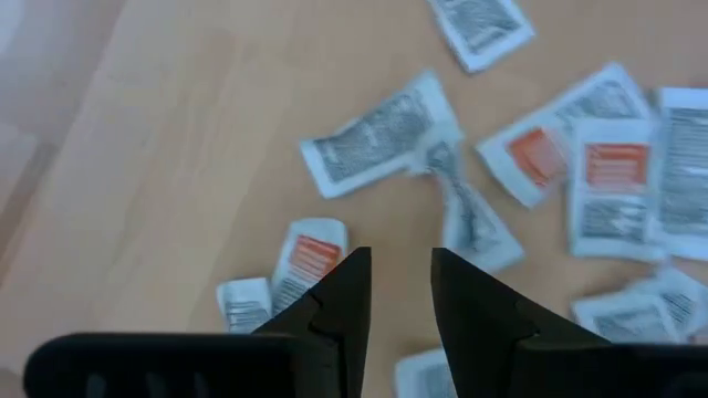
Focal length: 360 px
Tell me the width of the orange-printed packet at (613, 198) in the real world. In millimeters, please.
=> 32
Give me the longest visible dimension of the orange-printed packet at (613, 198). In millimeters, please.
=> 52
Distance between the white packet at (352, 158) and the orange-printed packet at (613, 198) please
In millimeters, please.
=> 102
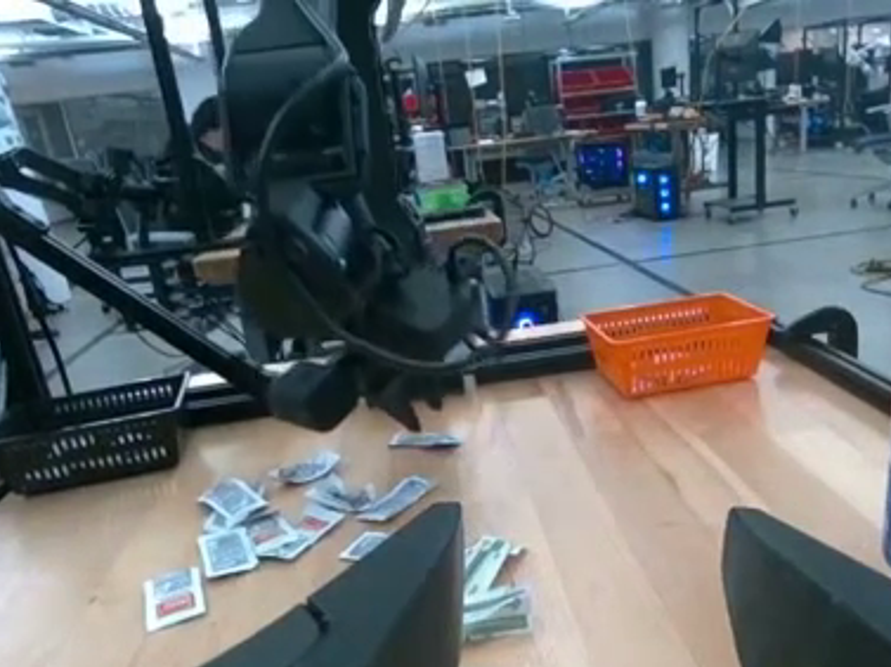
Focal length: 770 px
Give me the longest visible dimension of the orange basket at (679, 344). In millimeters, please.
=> 160
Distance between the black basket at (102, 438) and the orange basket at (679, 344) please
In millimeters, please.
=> 493
